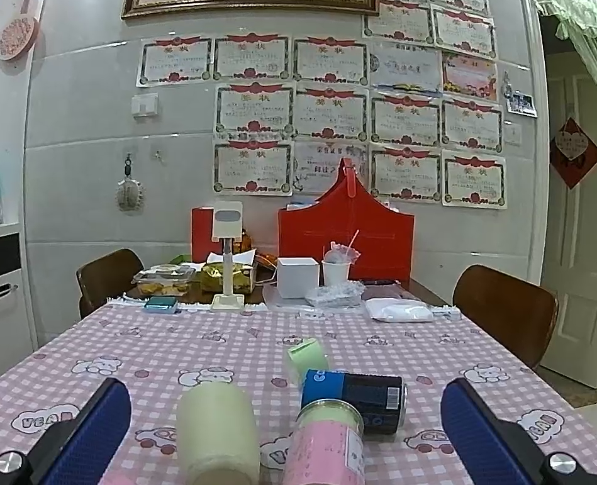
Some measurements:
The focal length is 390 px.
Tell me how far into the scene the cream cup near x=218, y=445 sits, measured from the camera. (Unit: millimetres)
~276 mm
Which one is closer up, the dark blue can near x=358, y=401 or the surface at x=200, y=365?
the dark blue can near x=358, y=401
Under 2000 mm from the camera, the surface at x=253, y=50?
yes
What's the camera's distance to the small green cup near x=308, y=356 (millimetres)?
~504 mm
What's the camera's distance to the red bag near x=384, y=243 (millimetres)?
~1181 mm
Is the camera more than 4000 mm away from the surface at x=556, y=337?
no
